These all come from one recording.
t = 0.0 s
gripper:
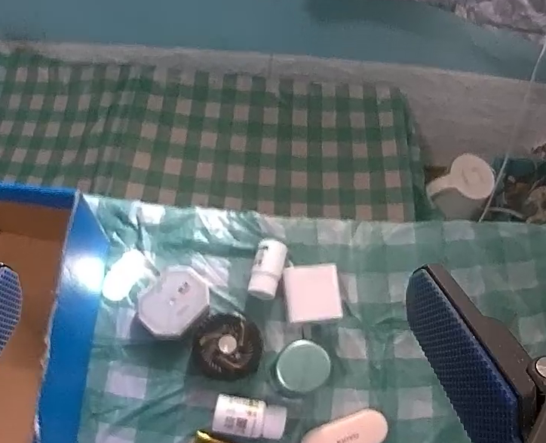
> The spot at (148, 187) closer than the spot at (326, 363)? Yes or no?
no
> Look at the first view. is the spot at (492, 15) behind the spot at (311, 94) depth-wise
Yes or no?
no
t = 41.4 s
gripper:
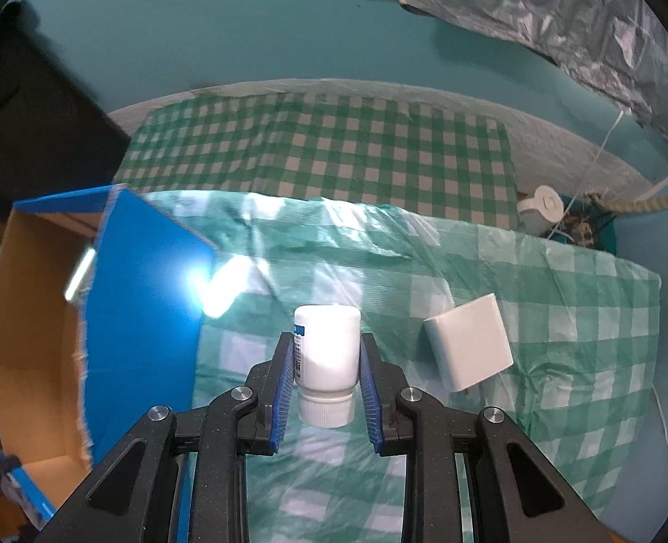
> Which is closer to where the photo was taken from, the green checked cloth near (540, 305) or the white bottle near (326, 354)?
white bottle
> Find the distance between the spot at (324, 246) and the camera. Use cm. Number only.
19.8
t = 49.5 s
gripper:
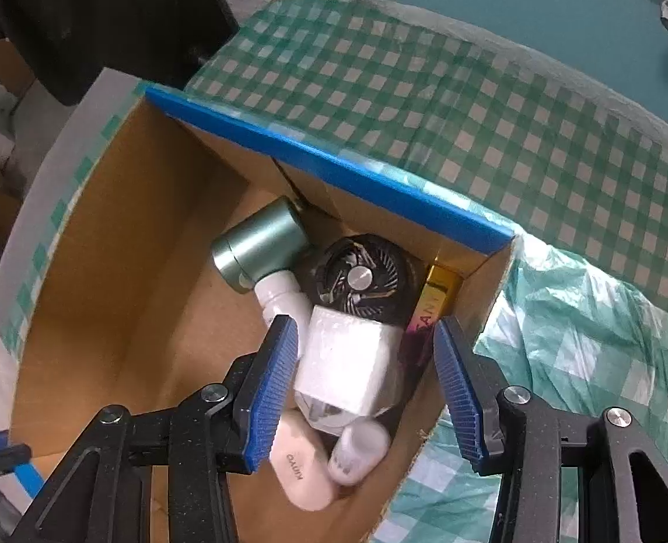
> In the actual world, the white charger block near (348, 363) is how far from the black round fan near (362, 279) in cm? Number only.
5.7
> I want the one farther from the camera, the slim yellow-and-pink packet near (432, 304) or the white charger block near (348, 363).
slim yellow-and-pink packet
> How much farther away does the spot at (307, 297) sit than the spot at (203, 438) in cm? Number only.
16.3
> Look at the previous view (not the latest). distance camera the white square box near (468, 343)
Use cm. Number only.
15.1
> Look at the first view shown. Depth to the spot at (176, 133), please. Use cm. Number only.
88.8
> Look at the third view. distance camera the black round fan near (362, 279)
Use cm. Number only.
21.8
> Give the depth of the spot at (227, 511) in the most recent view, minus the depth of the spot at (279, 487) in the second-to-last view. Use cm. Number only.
-10.8
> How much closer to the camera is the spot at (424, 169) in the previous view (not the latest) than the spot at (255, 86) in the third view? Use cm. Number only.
14.4
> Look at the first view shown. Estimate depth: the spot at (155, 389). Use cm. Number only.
38.4
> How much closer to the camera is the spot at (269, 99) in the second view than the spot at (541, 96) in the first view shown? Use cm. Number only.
34.1
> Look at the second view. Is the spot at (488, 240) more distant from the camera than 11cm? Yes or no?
yes
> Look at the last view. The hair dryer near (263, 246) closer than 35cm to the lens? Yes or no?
yes
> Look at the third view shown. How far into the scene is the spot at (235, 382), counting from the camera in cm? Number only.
8.8
